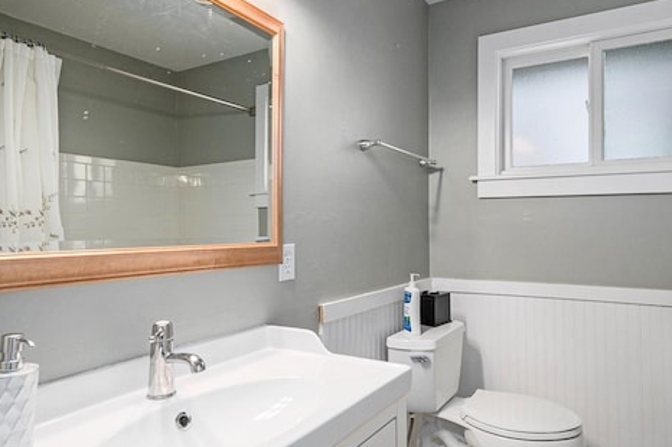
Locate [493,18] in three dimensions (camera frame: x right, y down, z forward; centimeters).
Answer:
(81, -104, 221)

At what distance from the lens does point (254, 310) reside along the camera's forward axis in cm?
132

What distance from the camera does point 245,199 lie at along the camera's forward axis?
51.6 inches

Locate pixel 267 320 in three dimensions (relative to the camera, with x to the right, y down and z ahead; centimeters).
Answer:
(-20, 29, 136)

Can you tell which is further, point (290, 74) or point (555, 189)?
point (555, 189)

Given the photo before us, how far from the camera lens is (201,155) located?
119cm

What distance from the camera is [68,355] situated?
913 millimetres

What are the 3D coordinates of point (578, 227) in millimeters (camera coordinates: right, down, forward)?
(1125, 17, 1945)

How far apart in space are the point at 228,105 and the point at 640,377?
193cm

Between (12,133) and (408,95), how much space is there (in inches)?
65.5

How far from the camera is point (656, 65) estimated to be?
188 cm

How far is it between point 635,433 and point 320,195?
167 centimetres

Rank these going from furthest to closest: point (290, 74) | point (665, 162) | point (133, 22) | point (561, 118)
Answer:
1. point (561, 118)
2. point (665, 162)
3. point (290, 74)
4. point (133, 22)

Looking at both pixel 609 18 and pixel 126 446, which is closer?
pixel 126 446

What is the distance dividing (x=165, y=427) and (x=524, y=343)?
1696mm

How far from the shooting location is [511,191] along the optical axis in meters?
2.11

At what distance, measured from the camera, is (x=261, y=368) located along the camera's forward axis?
1.13m

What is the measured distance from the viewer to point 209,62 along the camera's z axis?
124 cm

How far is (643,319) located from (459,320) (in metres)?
0.82

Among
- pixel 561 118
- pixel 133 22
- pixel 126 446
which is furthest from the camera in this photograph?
pixel 561 118

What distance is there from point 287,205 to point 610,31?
5.51 feet

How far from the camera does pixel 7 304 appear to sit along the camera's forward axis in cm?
84

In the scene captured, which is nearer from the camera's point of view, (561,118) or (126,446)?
(126,446)
